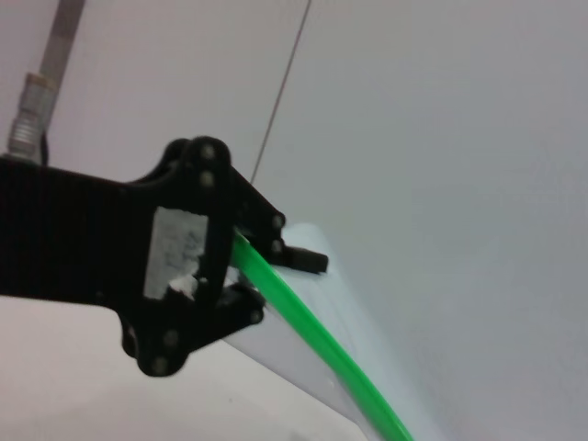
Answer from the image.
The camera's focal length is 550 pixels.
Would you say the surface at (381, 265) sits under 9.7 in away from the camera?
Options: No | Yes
No

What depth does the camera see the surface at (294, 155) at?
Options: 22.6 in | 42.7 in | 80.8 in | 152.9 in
22.6 in

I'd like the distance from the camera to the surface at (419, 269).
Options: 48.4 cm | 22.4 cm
48.4 cm

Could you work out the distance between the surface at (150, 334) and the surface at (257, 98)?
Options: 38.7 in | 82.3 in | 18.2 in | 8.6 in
18.2 in

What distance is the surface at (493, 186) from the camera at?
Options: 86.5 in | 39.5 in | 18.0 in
18.0 in

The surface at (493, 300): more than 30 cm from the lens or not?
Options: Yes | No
Yes

